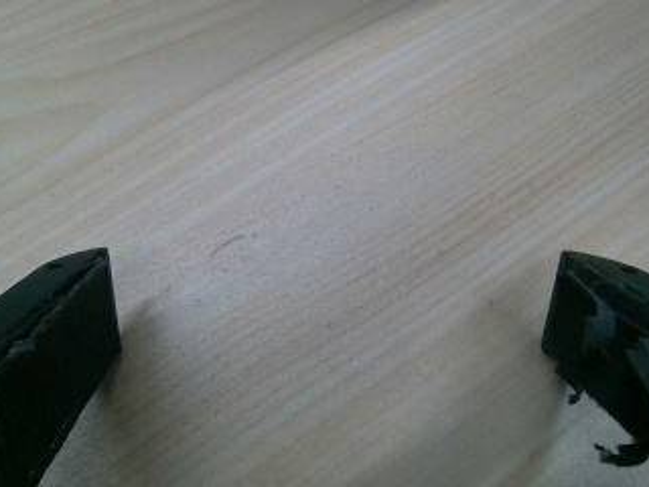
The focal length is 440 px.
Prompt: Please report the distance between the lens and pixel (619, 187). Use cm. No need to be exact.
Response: approx. 12 centimetres

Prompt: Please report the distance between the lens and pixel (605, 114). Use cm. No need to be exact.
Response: approx. 13 centimetres

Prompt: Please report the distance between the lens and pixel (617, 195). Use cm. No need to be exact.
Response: approx. 12 centimetres

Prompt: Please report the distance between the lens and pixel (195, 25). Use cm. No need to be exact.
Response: approx. 14 centimetres

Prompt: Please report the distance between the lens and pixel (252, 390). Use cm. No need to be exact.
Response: approx. 9 centimetres

